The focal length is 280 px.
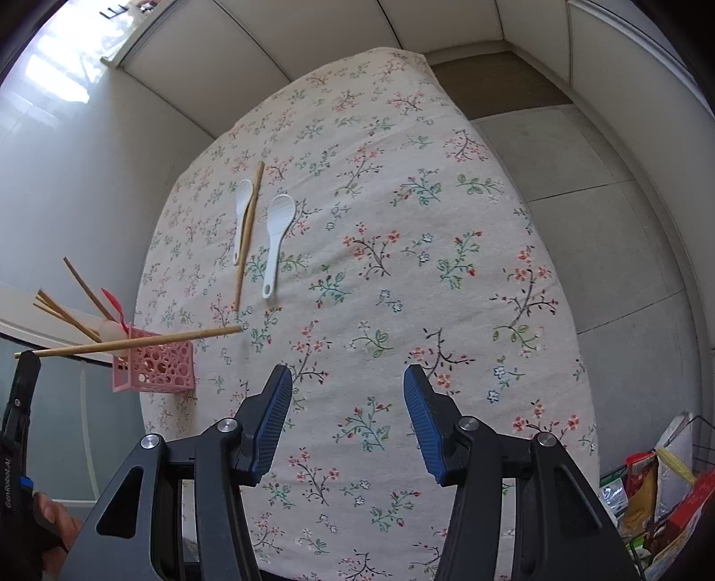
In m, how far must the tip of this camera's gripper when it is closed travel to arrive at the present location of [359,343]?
0.101

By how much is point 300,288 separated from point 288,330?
44 millimetres

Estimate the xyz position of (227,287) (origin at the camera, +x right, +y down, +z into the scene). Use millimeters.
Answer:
(-155, -19, 324)

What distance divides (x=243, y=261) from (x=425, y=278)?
221 mm

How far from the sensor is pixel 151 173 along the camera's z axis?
0.611m

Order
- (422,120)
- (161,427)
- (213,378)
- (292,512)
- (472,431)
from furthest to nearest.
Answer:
(161,427), (213,378), (422,120), (292,512), (472,431)

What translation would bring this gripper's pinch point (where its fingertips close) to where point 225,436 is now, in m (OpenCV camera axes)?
(-0.039, 0.004, -0.059)

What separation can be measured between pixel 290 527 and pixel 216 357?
8.55 inches

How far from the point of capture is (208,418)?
0.947ft

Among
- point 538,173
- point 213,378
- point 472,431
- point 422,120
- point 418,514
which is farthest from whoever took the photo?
point 538,173

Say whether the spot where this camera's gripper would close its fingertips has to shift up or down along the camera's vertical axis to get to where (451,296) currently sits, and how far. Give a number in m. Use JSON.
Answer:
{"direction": "up", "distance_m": 0.041}

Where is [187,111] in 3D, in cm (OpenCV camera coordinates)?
(-61.7, -73.1, 72.3)

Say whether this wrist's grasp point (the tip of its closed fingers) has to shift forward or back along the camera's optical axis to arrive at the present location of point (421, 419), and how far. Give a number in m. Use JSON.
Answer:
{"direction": "back", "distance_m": 0.045}

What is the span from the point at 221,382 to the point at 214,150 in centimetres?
47.6

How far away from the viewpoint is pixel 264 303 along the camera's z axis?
0.947 feet

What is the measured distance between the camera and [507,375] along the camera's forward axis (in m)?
0.172

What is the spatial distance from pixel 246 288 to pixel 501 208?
281mm

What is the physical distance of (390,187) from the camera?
9.95 inches

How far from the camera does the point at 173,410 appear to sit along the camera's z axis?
32.6 cm

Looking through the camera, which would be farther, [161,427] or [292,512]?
[161,427]

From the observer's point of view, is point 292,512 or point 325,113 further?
point 325,113

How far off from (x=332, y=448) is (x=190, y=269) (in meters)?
0.346

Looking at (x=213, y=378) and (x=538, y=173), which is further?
(x=538, y=173)

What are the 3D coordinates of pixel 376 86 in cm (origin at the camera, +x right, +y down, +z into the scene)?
(4.1, -32.0, 31.3)

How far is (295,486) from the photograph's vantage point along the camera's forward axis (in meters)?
0.220

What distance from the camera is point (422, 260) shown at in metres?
0.223

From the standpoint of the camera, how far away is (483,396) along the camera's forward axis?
0.176m
